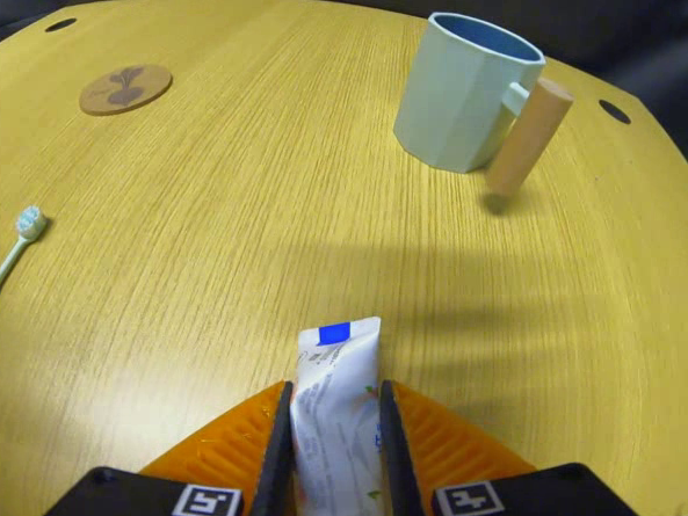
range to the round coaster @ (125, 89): 0.24m
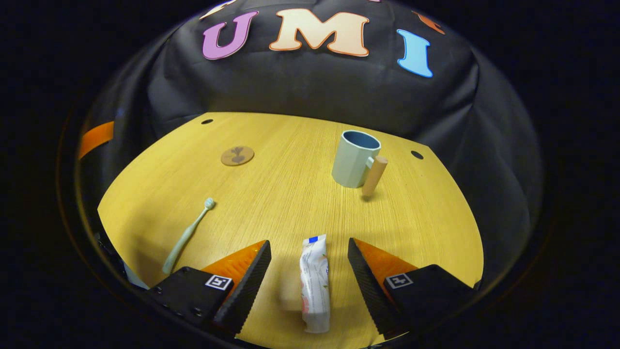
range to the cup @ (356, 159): 0.25m
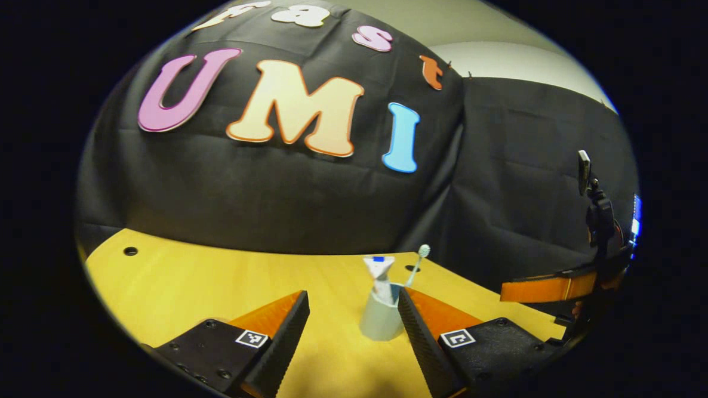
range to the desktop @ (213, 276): 0.27m
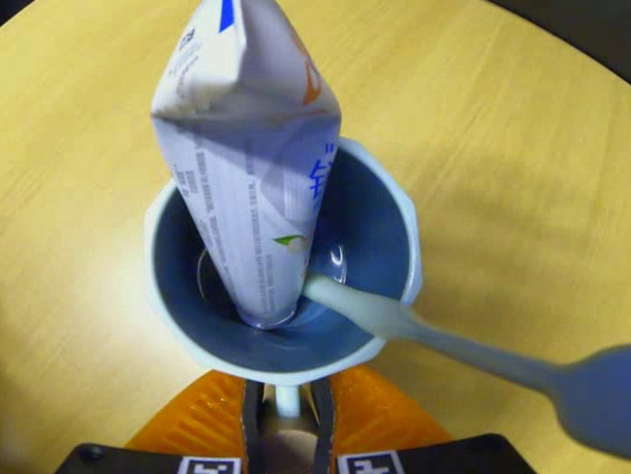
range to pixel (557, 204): 0.20m
